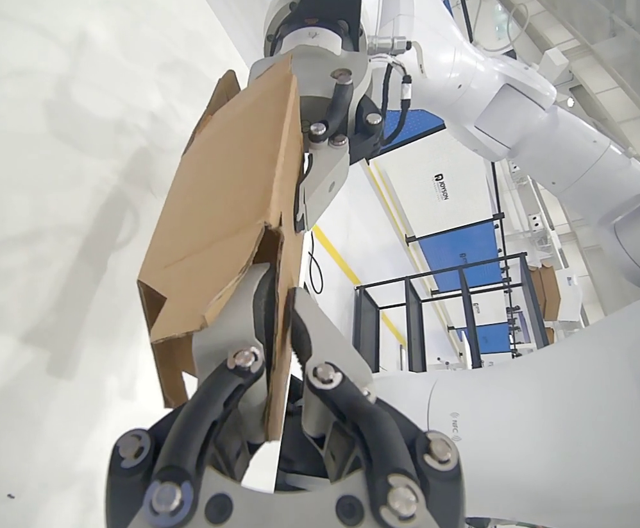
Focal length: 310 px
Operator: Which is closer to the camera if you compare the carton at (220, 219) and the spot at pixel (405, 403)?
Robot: carton at (220, 219)
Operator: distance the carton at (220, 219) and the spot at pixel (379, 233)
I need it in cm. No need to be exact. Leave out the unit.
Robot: 310
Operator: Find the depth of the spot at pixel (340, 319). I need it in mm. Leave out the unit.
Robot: 2022
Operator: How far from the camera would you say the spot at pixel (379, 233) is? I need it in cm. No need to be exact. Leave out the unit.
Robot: 313
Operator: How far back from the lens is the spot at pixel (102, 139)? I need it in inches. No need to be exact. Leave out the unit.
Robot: 10
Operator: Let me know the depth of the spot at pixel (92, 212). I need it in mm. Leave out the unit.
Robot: 235
